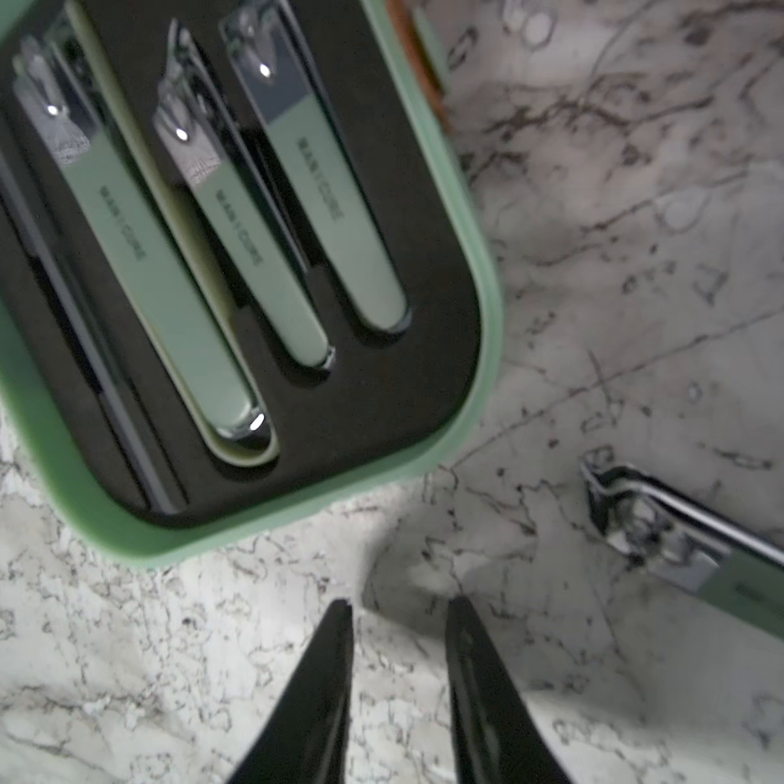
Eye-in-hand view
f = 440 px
Of the loose clipper near (774, 598) and the open case near (265, 515), which is closer to the fingertips on the gripper? the open case
Does the distance between the clippers near (258, 272) and the gripper's forward line exceed 3 cm? Reply YES or NO. YES
Is it true that advancing the gripper 4 cm would make its fingertips overshoot the clippers near (258, 272)? Reply YES or NO. YES
